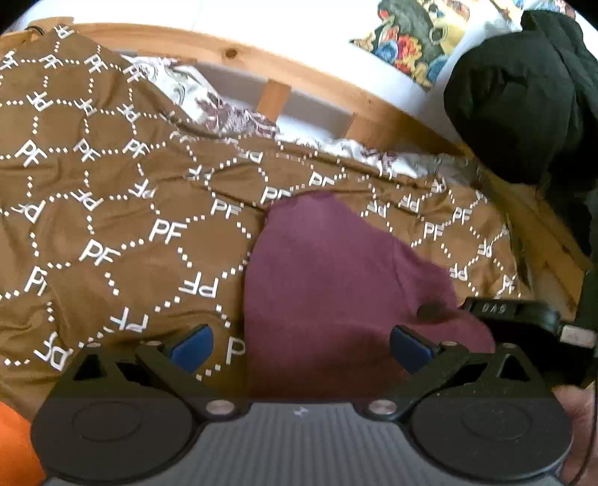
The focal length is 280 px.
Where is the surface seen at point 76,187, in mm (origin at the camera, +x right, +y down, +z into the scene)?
(-231, -74, 208)

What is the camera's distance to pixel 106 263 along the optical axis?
194 mm

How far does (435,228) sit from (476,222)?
0.085 m

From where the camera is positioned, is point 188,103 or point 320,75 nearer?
point 188,103

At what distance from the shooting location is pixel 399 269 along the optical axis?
28.6cm

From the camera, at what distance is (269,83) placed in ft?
1.427

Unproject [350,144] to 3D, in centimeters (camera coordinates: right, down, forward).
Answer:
(9.6, -22.8, 51.1)

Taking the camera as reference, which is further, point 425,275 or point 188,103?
point 188,103

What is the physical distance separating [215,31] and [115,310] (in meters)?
0.529

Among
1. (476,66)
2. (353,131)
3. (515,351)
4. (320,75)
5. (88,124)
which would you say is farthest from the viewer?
(353,131)

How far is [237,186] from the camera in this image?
1.028 feet

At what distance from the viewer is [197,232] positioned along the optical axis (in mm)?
262

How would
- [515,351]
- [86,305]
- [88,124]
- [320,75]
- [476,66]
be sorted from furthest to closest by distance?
[320,75] → [476,66] → [88,124] → [86,305] → [515,351]

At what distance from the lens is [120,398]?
0.177 feet

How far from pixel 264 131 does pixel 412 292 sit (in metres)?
0.359

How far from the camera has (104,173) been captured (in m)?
0.243

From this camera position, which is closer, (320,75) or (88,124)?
(88,124)

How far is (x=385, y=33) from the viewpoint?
1.407 feet

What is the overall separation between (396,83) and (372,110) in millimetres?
122

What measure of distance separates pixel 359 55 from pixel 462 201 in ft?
1.219

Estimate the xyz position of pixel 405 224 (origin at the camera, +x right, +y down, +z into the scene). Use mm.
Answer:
(156, -53, 394)

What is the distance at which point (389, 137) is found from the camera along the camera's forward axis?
54.2cm

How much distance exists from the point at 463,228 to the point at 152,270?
0.438 m
